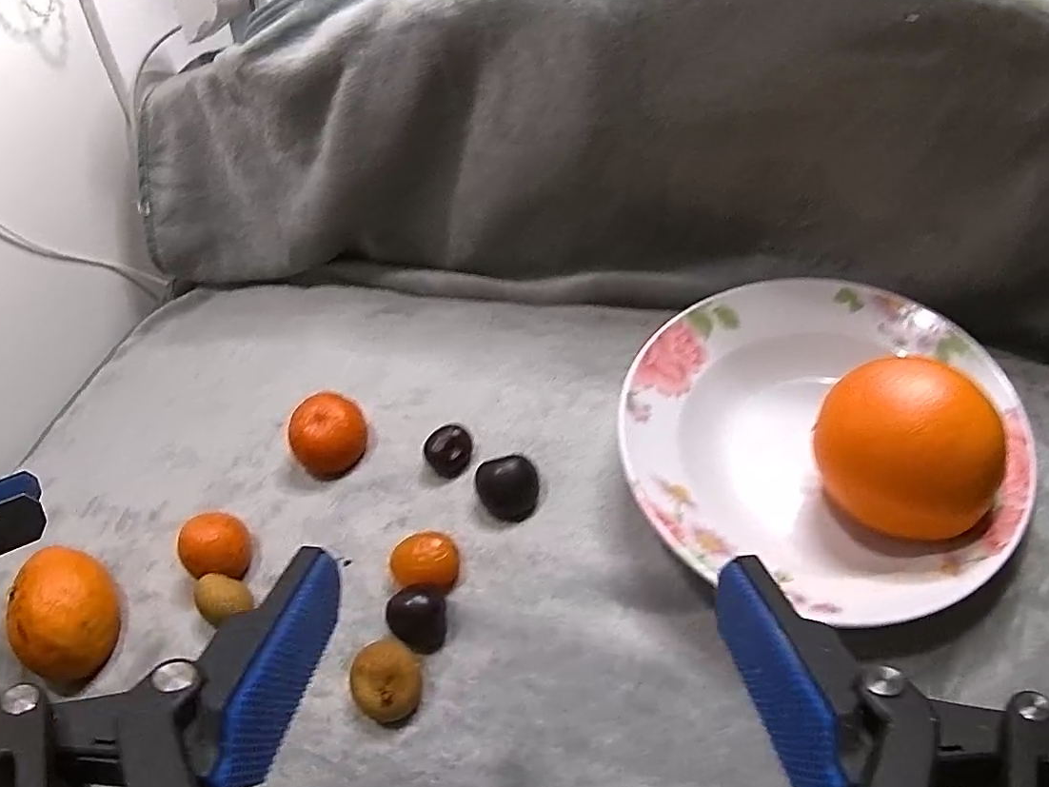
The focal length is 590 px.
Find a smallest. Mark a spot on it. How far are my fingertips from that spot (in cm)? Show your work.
Where the fingertips would meet: at (527, 566), depth ~ 12.9 cm
Smallest: at (425, 562), depth ~ 21.7 cm
Forward = object depth - fingertip depth = 21.7 - 12.9 = 8.8 cm
Right of the fingertips ~ -3.8 cm
Down from the fingertips ~ 2.4 cm
Straight-line distance = sqrt(forward**2 + right**2 + down**2) = sqrt(8.8**2 + (-3.8)**2 + 2.4**2) = 9.9 cm
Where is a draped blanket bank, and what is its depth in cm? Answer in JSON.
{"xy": [663, 108], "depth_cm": 24.3}
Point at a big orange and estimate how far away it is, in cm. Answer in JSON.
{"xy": [65, 614], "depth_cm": 19.8}
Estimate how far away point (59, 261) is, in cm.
38.6
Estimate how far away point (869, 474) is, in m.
0.167
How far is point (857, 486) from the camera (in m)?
0.173
